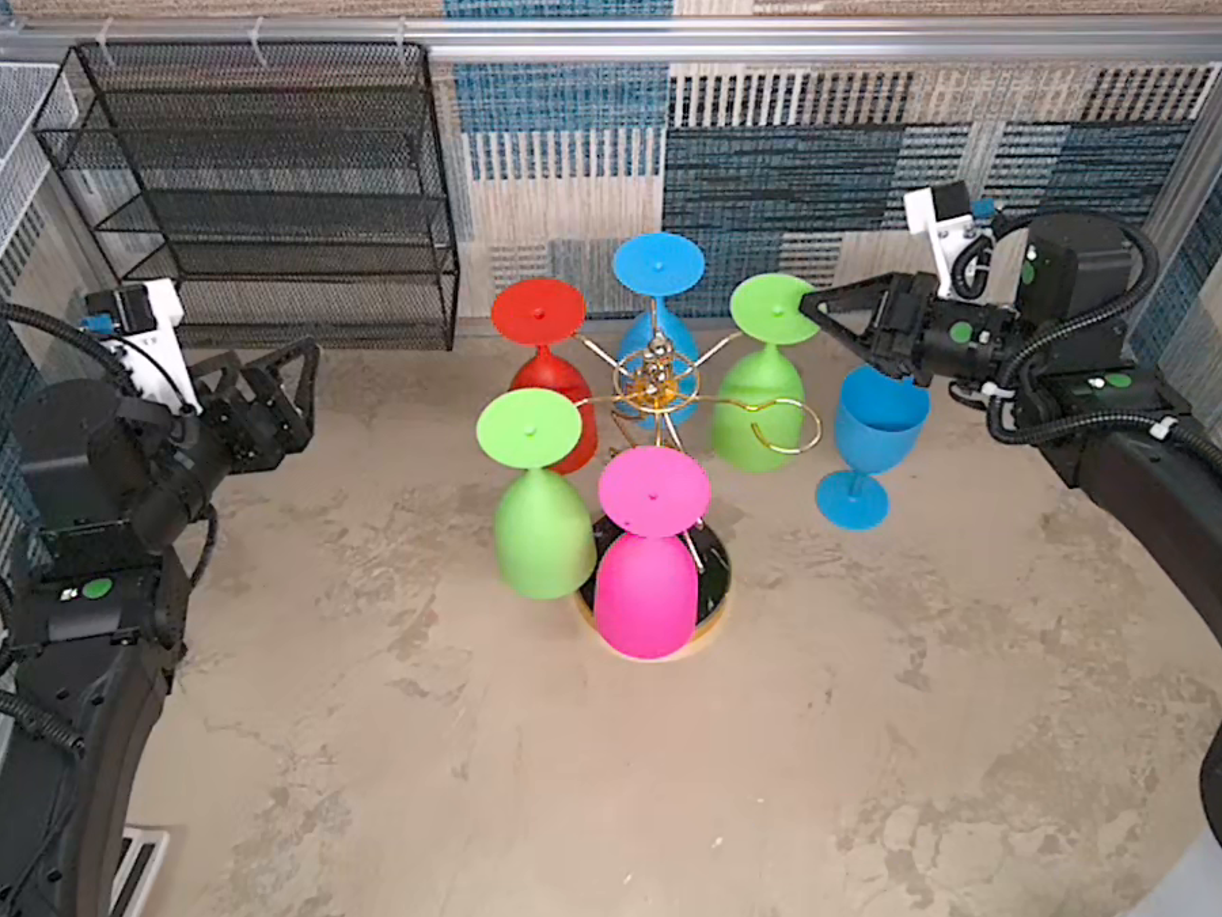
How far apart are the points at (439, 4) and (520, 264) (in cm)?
32.2
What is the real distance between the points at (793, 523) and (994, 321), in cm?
37.5
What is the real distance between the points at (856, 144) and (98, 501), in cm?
83.3
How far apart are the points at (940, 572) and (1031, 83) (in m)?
0.497
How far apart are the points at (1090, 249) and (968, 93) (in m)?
0.458
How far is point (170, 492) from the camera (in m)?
0.640
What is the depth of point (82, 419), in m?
0.566
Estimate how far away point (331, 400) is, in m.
1.158
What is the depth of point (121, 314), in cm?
63.4
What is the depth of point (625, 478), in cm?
71.4
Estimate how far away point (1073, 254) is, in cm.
64.8
